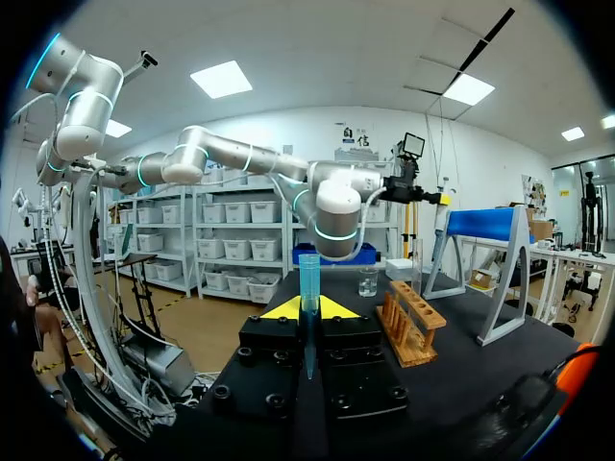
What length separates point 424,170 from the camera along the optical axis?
96.76 inches

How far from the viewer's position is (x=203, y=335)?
139.6 cm

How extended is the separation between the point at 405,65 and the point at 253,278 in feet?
9.66

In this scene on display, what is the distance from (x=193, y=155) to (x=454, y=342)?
819 mm

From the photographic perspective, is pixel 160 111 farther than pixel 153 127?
No

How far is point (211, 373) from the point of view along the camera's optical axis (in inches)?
36.70

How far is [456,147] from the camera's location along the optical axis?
2.42 meters

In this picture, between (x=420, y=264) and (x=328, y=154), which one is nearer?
(x=420, y=264)

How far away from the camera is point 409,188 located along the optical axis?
0.46 m

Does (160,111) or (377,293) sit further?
(160,111)

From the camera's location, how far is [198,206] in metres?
2.45

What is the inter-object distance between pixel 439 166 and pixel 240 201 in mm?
2866

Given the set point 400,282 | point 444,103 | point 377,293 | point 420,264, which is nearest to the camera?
point 420,264

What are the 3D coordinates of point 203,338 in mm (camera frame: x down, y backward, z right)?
(981, -1357, -931)

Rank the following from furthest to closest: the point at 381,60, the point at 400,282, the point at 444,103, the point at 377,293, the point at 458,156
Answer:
the point at 458,156 > the point at 444,103 > the point at 381,60 > the point at 377,293 > the point at 400,282

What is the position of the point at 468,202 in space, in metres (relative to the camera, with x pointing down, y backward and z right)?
(-0.343, -2.419, 2.409)

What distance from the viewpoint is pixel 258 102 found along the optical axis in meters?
2.41

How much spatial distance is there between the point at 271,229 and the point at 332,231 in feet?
7.16

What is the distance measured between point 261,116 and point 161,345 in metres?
2.96

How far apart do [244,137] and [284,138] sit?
62.0cm

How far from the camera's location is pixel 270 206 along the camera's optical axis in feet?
7.02

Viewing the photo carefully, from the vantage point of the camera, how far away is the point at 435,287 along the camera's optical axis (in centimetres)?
59.6

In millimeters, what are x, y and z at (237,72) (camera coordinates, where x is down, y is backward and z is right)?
(-1661, -1645, -806)
